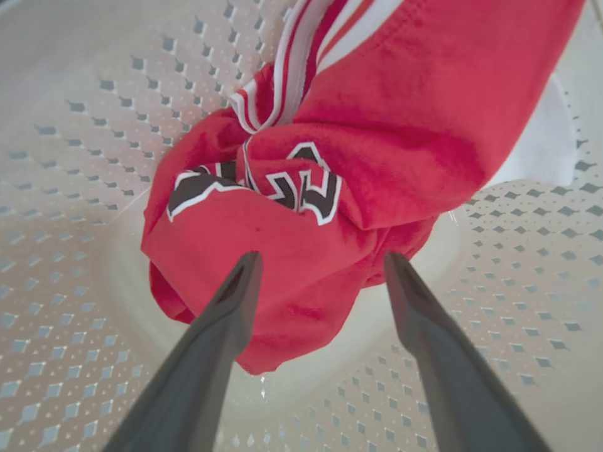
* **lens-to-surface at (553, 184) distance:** 13 cm
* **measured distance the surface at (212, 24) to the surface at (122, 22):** 3 cm
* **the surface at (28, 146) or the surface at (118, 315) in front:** the surface at (28, 146)
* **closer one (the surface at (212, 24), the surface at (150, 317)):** the surface at (212, 24)
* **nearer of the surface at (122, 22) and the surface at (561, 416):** the surface at (122, 22)
